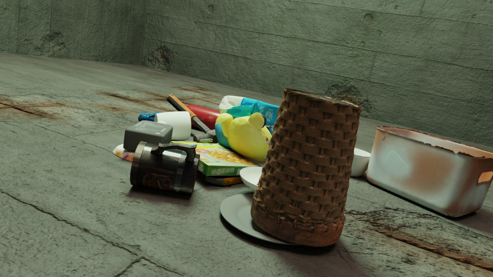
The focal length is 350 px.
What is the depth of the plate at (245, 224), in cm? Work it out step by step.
Endpoints: (221, 202), (296, 245)
True size ≈ 14.5 cm
Apparent size = √((296 − 221)² + (245 − 202)²) = 86 px
Depth = focal length × true size / apparent size = 350 × 14.5 / 86 = 59.0 cm
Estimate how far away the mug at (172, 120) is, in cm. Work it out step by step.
Endpoints: (154, 120), (191, 120)
True size ≈ 10.4 cm
Apparent size = 191 − 154 = 37 px
Depth = focal length × true size / apparent size = 350 × 10.4 / 37 = 98.4 cm
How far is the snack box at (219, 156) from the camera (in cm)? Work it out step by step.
Endpoints: (172, 141), (256, 166)
True size ≈ 19.6 cm
Apparent size = √((256 − 172)² + (166 − 141)²) = 88 px
Depth = focal length × true size / apparent size = 350 × 19.6 / 88 = 78.0 cm
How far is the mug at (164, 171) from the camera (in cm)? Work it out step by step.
Endpoints: (132, 161), (197, 171)
True size ≈ 11.7 cm
Apparent size = √((197 − 132)² + (171 − 161)²) = 66 px
Depth = focal length × true size / apparent size = 350 × 11.7 / 66 = 62.0 cm
